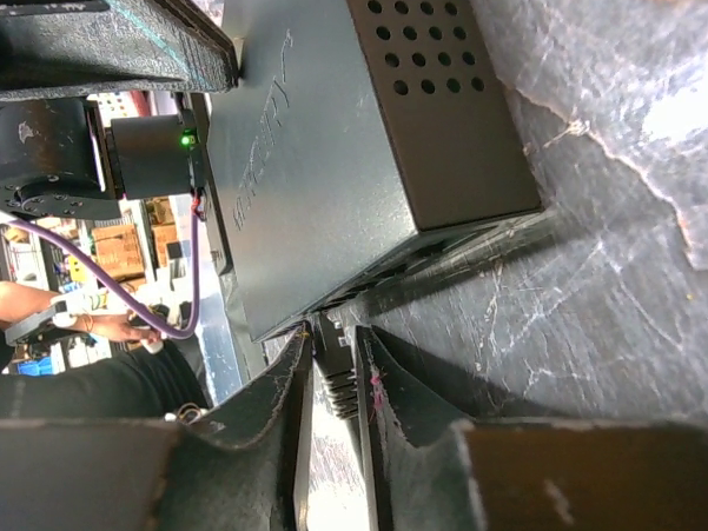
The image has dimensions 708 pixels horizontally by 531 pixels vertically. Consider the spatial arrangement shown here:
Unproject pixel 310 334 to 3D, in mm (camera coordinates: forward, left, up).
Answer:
(147, 14, -22)

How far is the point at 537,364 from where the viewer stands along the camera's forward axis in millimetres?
85

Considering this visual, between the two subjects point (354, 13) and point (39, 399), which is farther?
point (39, 399)

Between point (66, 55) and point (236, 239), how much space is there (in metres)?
0.087

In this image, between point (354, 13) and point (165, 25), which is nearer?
point (354, 13)

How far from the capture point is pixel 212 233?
369 millimetres

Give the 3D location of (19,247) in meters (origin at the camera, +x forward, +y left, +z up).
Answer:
(2.930, 2.182, 0.115)

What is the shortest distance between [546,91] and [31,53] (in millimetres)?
148

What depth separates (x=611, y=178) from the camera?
0.065 m

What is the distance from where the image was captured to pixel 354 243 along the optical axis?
0.285 ft

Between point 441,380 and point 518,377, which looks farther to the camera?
point 441,380

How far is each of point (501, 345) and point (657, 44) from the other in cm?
5.7

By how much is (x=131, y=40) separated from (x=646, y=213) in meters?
0.135

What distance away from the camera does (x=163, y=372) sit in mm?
952

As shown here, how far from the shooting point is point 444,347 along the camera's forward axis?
0.368ft

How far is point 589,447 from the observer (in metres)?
0.033

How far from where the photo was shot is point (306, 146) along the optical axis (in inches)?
3.99

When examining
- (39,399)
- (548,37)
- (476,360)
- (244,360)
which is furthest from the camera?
(39,399)

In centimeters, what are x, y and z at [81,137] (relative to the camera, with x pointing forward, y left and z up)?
(31.0, 18.6, 8.8)

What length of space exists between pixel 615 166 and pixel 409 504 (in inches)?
2.19

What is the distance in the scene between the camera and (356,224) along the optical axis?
85mm

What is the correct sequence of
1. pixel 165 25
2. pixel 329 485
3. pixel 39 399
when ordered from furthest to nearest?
pixel 39 399 > pixel 329 485 > pixel 165 25

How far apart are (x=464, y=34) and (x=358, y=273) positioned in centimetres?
4.6
